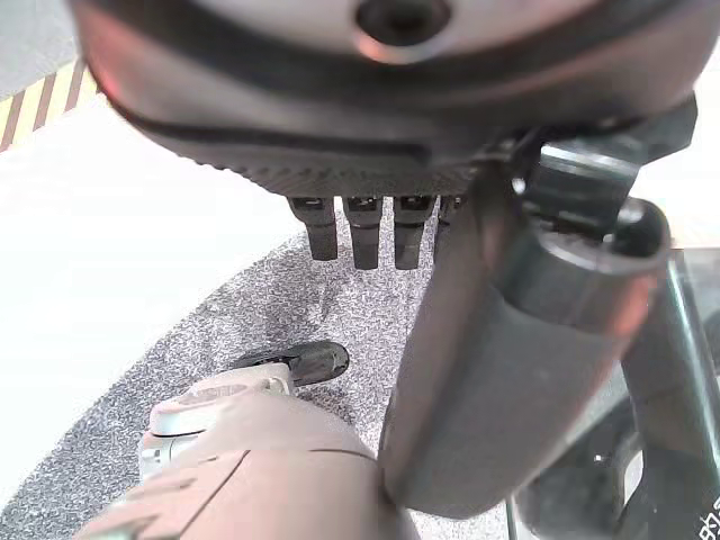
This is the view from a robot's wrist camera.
**Guess how far the spot at <109, 392> is from the lens.**
The camera is 51.0 centimeters from the spot at <109, 392>.

**How much distance separates the camera from the spot at <194, 461>?**
The camera is 14.7 centimeters from the spot at <194, 461>.

**Depth estimate for the spot at <556, 353>, please.**
Looks like 5.9 centimeters.

**Find how much deeper the spot at <138, 395> is than the spot at <536, 153> in this image.**
46.5 centimeters farther.

**distance camera the spot at <20, 513>**
The depth is 46.3 centimeters.

**Tell me the distance between the camera and the spot at <32, 118>.**
53.8 centimeters, roughly.

